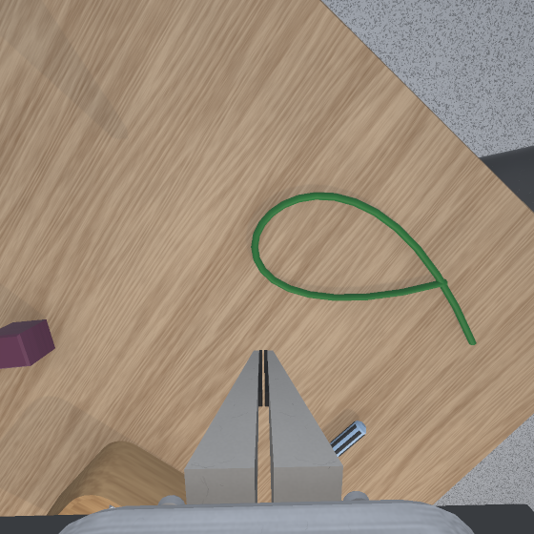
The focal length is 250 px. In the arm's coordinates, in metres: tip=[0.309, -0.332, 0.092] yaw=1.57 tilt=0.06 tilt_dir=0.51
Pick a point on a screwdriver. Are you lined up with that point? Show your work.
Screwdriver: pixel (348, 438)
Spot straight below the gripper: (259, 294)
Gap right in the picture: about 0.080 m
Gap up in the picture: about -0.137 m
Picture right, in the arm's axes = (cos(yaw), sin(yaw)) = (cos(1.57), sin(1.57)) = (0.001, 1.000)
Picture up, in the arm's axes = (-sin(yaw), cos(yaw)) = (-1.000, 0.001)
Move = gap right * picture right + gap up * picture up = 0.080 * (0.001, 1.000) + (-0.137) * (-1.000, 0.001) = (0.137, 0.080) m
Target = tip + move = (0.309, -0.332) + (0.137, 0.080) = (0.446, -0.252) m
Length of the move = sqrt(0.137^2 + 0.080^2) = 0.159 m
Lined up (within 0.02 m)? 0.159 >= 0.02, so no
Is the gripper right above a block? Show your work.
Block: pixel (24, 343)
Spot straight below the gripper: (259, 294)
Gap right in the picture: about -0.169 m
Gap up in the picture: about -0.025 m
Picture right, in the arm's axes = (cos(yaw), sin(yaw)) = (cos(1.57), sin(1.57)) = (0.001, 1.000)
Picture up, in the arm's axes = (-sin(yaw), cos(yaw)) = (-1.000, 0.001)
Move = gap right * picture right + gap up * picture up = -0.169 * (0.001, 1.000) + (-0.025) * (-1.000, 0.001) = (0.025, -0.169) m
Target = tip + move = (0.309, -0.332) + (0.025, -0.169) = (0.334, -0.501) m
Length of the move = sqrt(0.025^2 + (-0.169)^2) = 0.171 m
Lined up (within 0.02 m)? 0.171 >= 0.02, so no
